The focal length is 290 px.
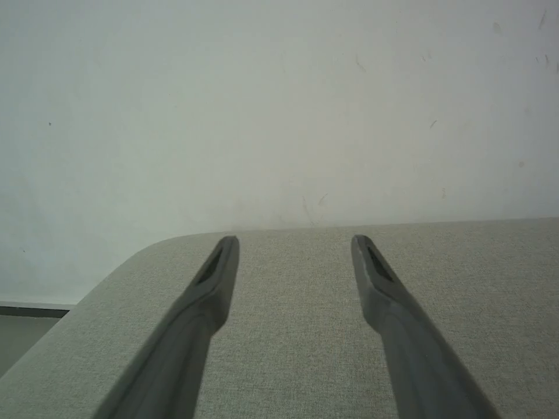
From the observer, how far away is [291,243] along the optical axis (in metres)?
0.424

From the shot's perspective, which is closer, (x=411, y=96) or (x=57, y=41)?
(x=411, y=96)

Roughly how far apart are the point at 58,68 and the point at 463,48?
27.17 inches

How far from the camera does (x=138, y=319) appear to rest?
328 millimetres

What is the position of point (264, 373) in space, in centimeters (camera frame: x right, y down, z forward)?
(-1.2, 13.1, 23.3)

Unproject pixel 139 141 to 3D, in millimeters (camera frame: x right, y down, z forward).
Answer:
(-272, -133, 578)

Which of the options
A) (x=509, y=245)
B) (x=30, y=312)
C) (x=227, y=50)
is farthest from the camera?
(x=30, y=312)

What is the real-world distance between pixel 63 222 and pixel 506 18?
3.183 feet

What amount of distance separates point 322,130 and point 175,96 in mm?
267

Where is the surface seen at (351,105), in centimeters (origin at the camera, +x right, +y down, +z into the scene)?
(11.7, -17.0, 45.6)

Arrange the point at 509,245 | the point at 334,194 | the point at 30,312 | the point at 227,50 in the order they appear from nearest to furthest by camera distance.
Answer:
the point at 509,245, the point at 227,50, the point at 334,194, the point at 30,312

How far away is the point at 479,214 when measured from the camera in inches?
19.73

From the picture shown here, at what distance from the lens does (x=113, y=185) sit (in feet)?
2.123

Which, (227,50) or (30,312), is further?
(30,312)

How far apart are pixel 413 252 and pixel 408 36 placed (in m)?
0.310

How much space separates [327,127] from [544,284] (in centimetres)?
36.1

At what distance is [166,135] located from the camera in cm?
56.0

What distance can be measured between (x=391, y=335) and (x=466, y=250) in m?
0.317

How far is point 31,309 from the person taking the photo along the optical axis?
1016 millimetres

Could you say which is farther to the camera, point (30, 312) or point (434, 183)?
point (30, 312)

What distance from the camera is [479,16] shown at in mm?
356

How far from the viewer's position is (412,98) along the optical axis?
0.430 metres

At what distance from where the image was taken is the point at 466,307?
0.242 m
